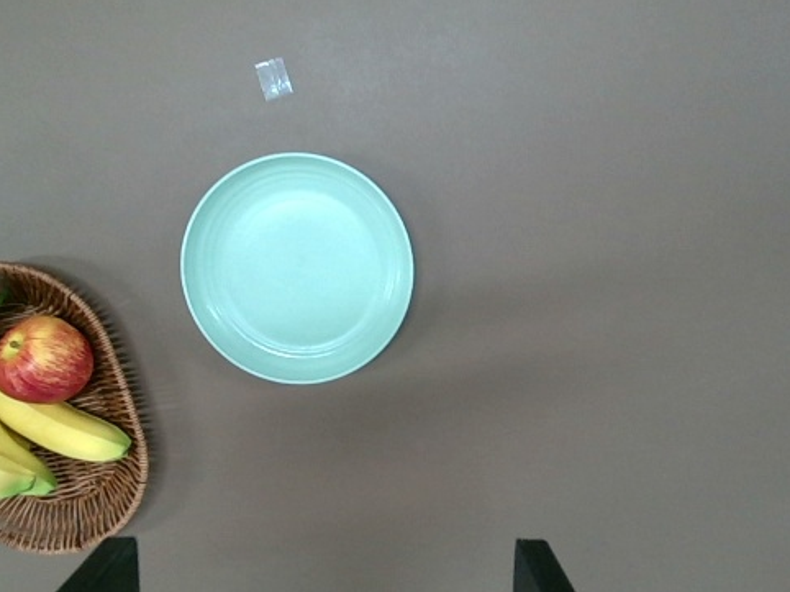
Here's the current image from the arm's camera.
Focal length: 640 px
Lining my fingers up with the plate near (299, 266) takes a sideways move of 0.052 metres to the left.
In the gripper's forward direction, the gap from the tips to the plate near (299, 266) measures 0.400 metres.
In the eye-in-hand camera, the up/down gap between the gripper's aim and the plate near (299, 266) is 0.067 metres up.
